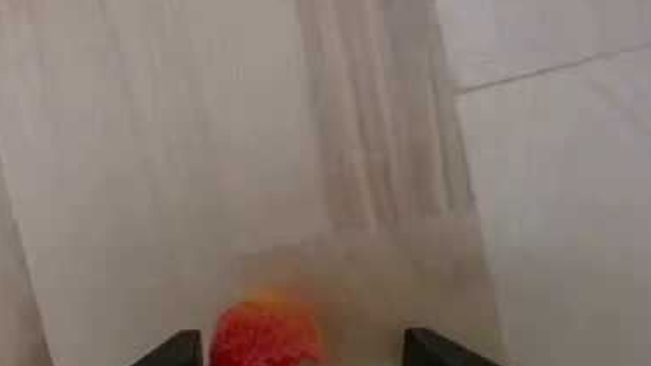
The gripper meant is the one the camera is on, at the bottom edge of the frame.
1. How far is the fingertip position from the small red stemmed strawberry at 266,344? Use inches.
My estimate: 0.5 inches.
